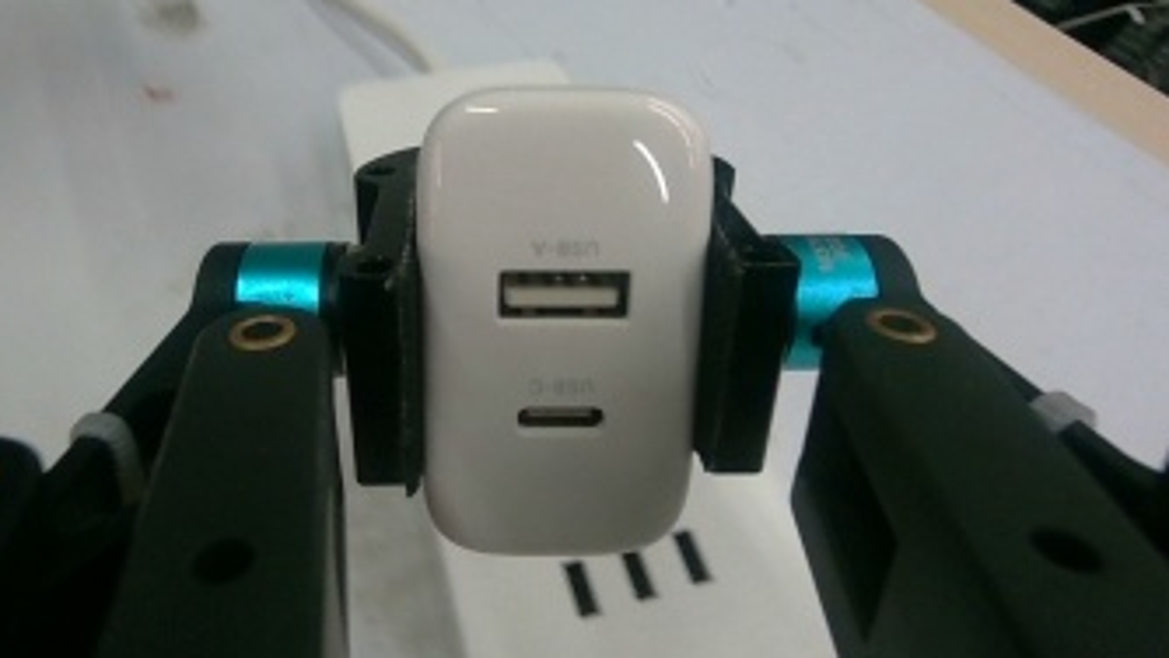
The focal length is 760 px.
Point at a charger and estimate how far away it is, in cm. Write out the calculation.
Position in the image: (565, 320)
Edges: (565, 89), (565, 554)
Apparent size = 554 − 89 = 465 px
Actual size ≈ 5.7 cm
Distance from the camera = focal length × actual size ÷ apparent size = 760 × 5.7 ÷ 465 = 9.3 cm
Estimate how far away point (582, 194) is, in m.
0.085
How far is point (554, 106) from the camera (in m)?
0.084
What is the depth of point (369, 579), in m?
0.200
